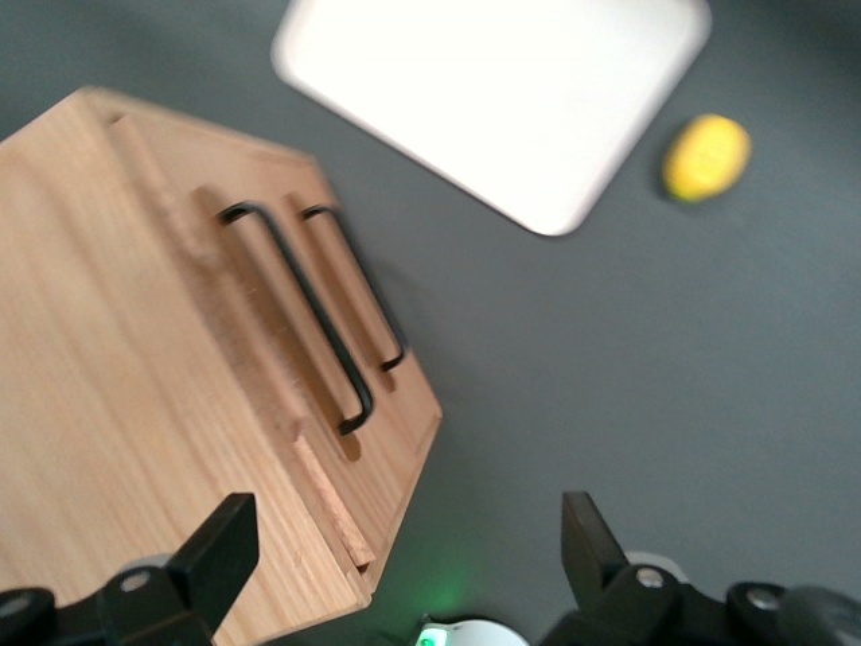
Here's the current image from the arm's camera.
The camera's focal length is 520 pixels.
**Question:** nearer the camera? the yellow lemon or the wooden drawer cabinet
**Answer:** the wooden drawer cabinet

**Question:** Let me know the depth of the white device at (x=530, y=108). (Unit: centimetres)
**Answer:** ~54.7 centimeters

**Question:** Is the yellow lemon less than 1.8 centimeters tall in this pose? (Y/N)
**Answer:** N

